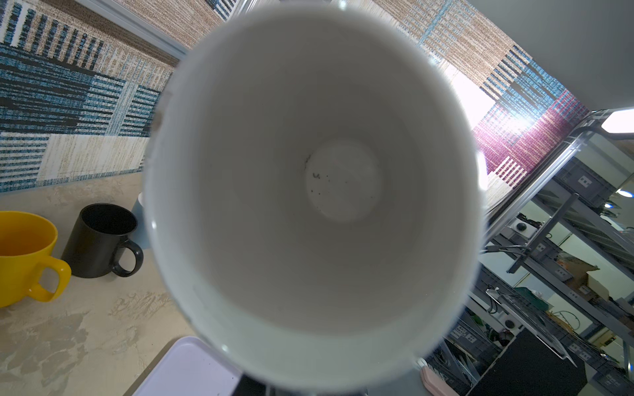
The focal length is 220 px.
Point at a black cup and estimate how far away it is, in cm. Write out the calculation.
Pixel: (100, 240)
Endpoints: (100, 203), (103, 275)
Apparent span = sqrt((103 - 100)^2 + (275 - 203)^2) = 72 px
Physical span ≈ 12.1 cm
Depth = focal length * physical span / apparent span = 220 * 12.1 / 72 = 37.0 cm
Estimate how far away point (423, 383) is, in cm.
73.7
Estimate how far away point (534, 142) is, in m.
0.662
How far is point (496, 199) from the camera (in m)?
0.710
